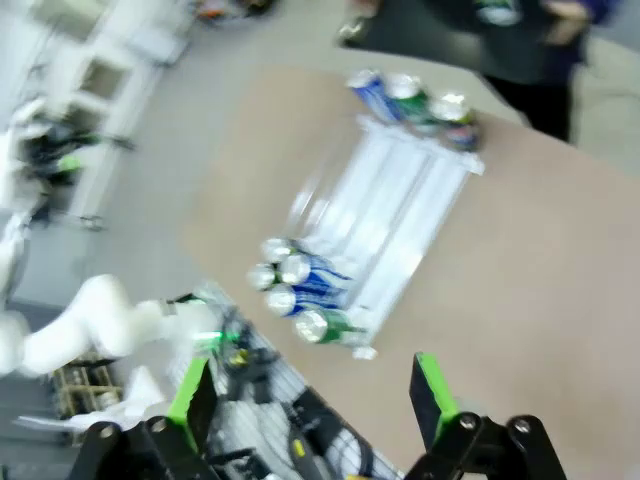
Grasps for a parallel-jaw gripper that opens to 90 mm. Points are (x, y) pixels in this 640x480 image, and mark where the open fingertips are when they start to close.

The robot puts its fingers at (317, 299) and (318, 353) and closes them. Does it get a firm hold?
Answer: Yes

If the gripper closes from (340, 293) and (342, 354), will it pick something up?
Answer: No

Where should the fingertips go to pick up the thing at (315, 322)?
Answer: [[313, 305], [332, 349]]

